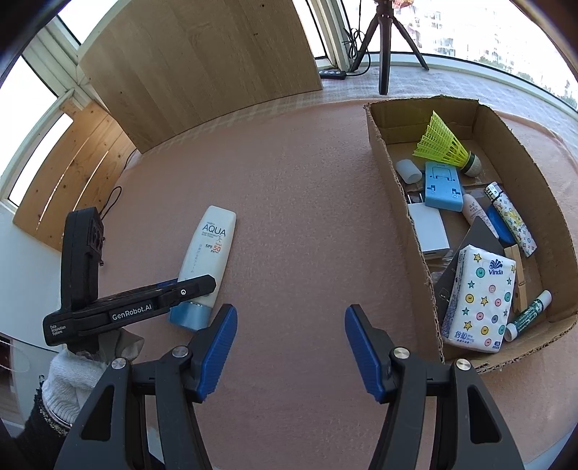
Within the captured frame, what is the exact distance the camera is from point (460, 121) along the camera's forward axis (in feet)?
0.594

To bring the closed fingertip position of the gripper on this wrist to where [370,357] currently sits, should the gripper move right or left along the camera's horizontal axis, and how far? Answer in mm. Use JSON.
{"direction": "right", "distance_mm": 29}

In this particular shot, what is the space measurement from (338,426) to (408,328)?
0.339ft

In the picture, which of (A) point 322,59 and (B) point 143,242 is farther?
(A) point 322,59

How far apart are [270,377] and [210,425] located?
9.8 centimetres

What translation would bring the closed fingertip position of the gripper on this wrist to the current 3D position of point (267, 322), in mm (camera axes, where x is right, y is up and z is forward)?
(-22, -31, 73)

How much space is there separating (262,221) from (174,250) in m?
0.140

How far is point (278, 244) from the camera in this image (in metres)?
0.232

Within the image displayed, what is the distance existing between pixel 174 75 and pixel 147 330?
49.6 cm

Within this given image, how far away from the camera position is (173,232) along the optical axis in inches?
11.91

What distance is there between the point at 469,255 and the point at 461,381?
0.111 m

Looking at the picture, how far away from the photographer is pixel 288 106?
0.347m

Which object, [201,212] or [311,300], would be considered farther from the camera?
[201,212]

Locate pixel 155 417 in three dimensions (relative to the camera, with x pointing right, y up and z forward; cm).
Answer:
(-17.8, -22.1, 19.2)

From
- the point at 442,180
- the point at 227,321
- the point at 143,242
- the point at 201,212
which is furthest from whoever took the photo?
the point at 143,242

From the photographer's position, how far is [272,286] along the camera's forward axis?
8.49 inches

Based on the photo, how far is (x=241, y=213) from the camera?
0.268 m

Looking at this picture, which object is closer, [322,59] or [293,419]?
[293,419]

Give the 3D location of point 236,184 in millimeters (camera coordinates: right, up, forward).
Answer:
(-73, 91, 293)

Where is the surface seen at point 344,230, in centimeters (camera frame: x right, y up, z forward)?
(5.4, 2.0, 21.4)

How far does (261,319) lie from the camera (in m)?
0.206

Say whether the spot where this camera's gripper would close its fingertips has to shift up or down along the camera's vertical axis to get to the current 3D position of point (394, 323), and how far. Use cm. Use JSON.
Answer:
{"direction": "down", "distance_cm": 2.5}

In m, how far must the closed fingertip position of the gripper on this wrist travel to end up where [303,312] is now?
0.070

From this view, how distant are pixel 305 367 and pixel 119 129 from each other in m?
0.830

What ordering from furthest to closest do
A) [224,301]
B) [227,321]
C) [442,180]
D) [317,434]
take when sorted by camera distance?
[224,301] > [442,180] > [317,434] > [227,321]

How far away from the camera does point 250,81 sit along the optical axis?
34.2 centimetres

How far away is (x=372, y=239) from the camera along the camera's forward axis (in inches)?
7.91
